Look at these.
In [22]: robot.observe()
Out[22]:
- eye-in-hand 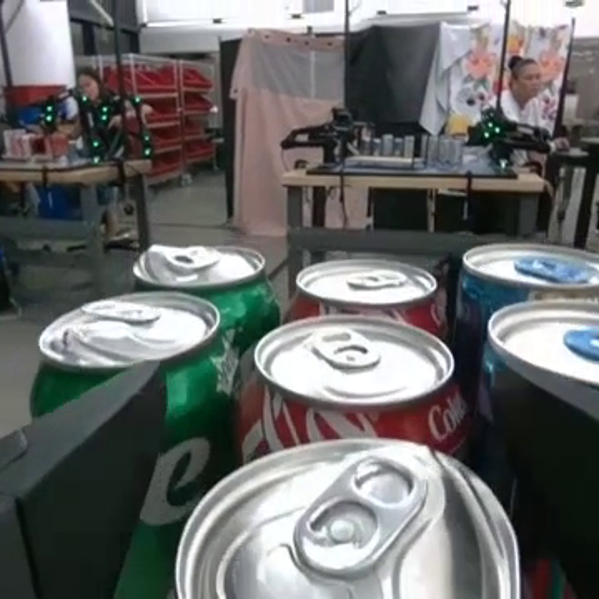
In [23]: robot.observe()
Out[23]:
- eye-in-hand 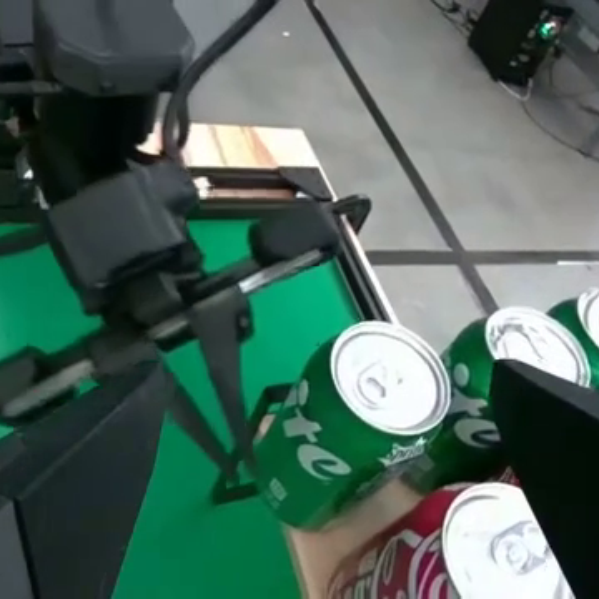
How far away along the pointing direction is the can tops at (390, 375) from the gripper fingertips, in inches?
4.3

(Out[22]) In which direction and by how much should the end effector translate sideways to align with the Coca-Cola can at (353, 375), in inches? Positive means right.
0.2

